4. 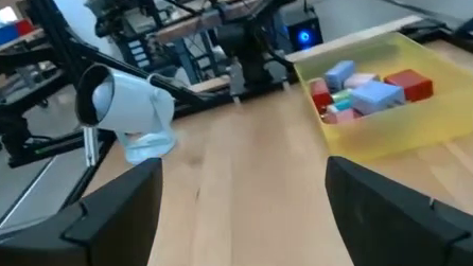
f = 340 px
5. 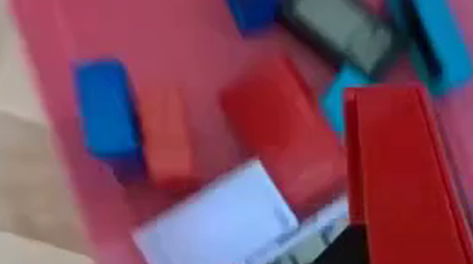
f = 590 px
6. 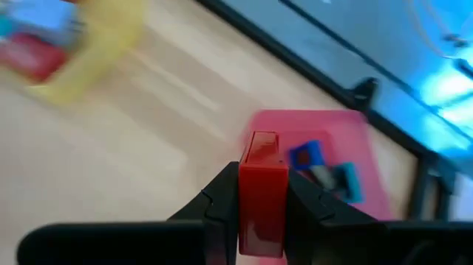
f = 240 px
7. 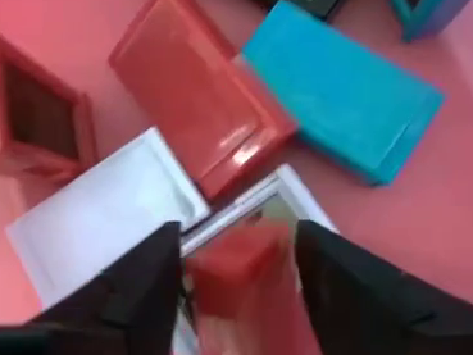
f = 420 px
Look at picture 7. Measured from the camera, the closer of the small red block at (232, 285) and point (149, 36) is the small red block at (232, 285).
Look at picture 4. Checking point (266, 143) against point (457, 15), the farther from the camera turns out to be point (457, 15).
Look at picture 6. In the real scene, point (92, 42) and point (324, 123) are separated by 37.7 cm, point to point.
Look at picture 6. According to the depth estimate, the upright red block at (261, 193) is 8.1 cm from the camera.
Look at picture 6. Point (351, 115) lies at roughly 36.8 cm from the camera.
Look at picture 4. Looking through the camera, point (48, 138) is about 84.6 cm away.
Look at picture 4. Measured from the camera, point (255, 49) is 69.9 cm away.
